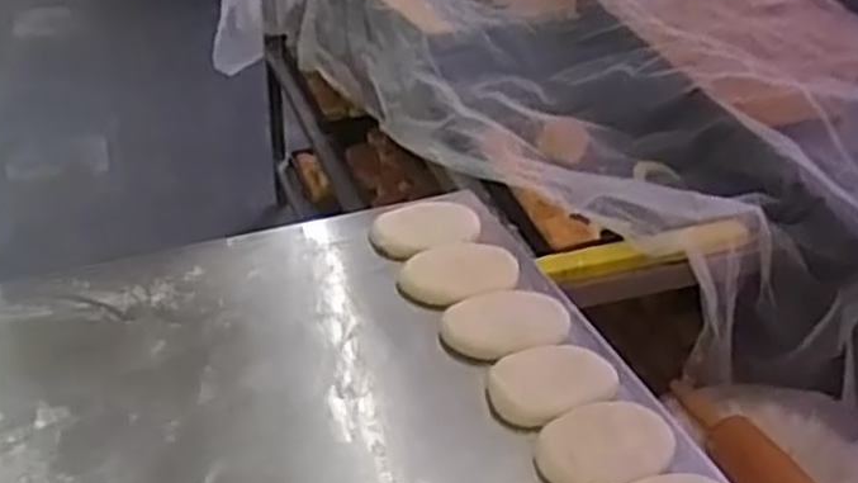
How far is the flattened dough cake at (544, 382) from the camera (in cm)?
74.7
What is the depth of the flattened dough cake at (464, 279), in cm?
84.5
